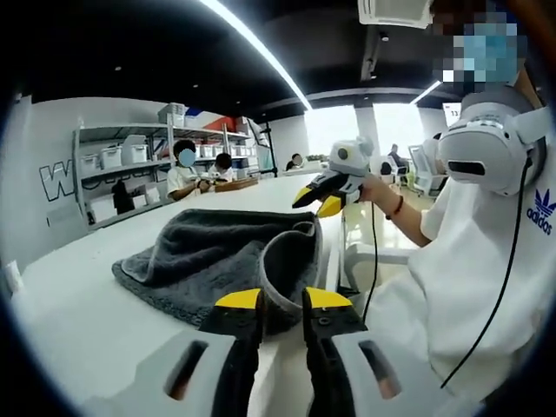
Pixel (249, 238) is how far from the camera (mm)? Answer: 272 mm, roughly.
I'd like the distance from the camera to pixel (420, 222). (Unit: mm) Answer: Estimated at 338 mm.
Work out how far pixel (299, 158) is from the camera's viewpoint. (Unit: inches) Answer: About 198.4 in.
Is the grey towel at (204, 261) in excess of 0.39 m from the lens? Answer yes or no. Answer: no
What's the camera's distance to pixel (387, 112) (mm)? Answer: 4689 mm, roughly.
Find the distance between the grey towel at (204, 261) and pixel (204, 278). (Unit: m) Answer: Somewhere around 0.034 m.
